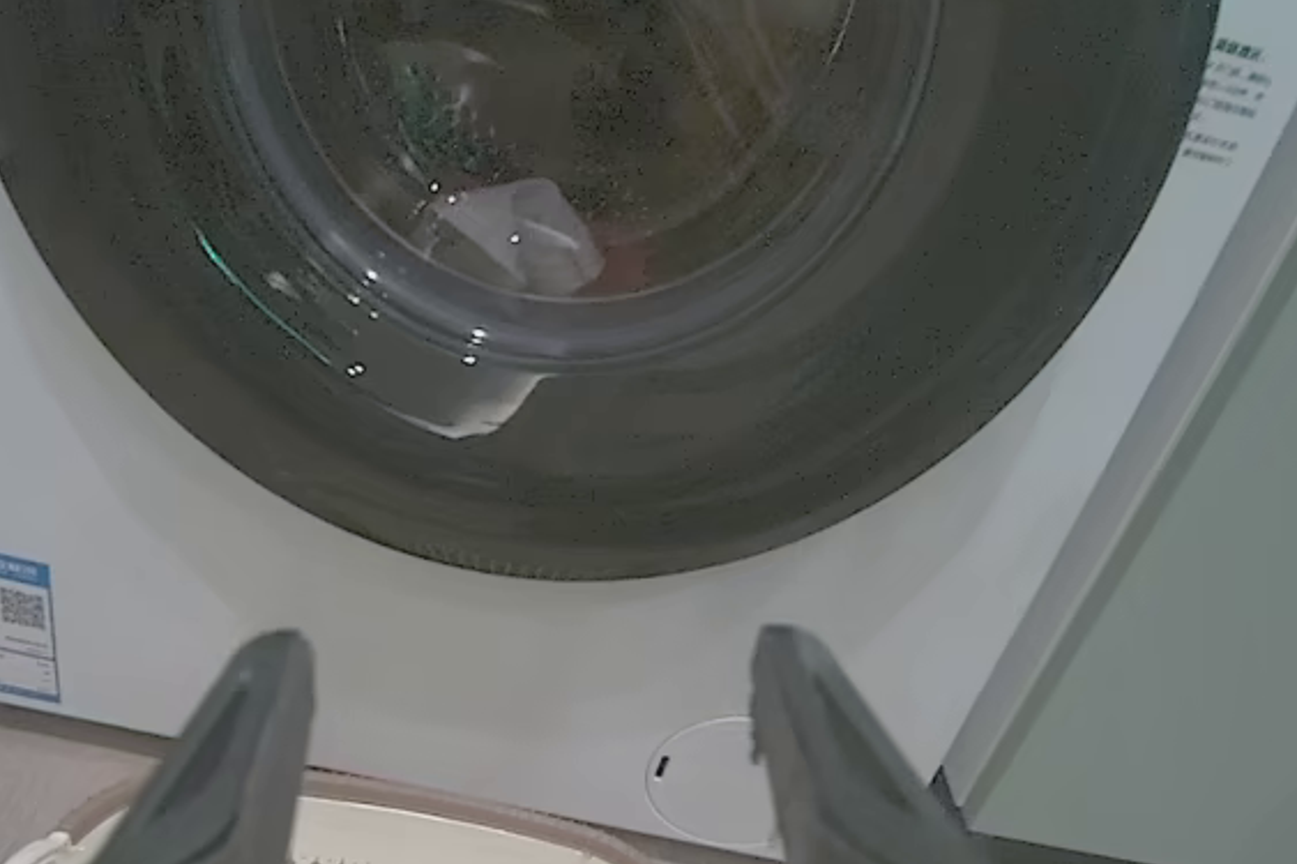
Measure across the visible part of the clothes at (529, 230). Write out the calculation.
Actual span ≈ 6.7 cm
Endpoints: (481, 188), (589, 282)
Span in the image = √((589 − 481)² + (282 − 188)²) = 143 px
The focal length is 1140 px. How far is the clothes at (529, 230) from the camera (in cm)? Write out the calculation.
Distance from the camera = focal length × actual span ÷ span in the image = 1140 × 6.7 ÷ 143 = 53.4 cm
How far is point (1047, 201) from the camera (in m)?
0.446
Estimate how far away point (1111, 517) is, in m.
0.577
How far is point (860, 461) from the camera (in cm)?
51.2
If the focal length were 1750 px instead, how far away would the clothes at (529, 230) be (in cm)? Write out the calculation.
Distance from the camera = focal length × actual span ÷ span in the image = 1750 × 6.7 ÷ 143 = 82.0 cm
